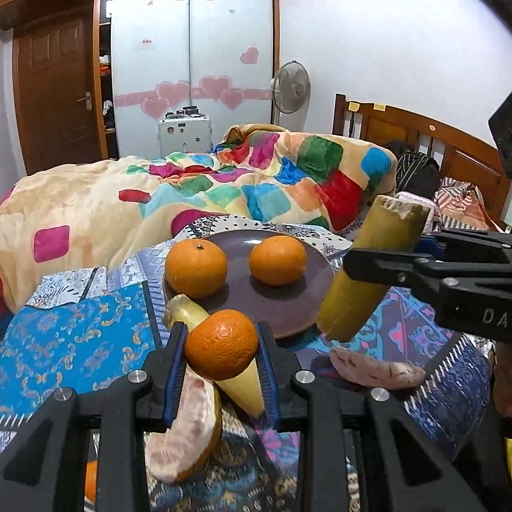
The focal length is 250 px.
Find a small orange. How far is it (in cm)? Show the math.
Location: (277, 262)
Edges: (249, 266), (306, 255)
Size in the image = √((306 − 249)² + (266 − 255)²) = 58 px
Real size ≈ 6.4 cm
Distance = focal length × real size / size in the image = 250 × 6.4 / 58 = 27.6 cm
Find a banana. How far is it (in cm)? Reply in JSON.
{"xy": [243, 388], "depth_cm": 15.6}
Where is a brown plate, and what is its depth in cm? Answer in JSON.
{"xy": [291, 308], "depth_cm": 25.3}
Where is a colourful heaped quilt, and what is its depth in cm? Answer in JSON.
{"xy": [67, 217], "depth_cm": 49.1}
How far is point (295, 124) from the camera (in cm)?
180.8
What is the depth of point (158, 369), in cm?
8.3
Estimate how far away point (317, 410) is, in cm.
6.1
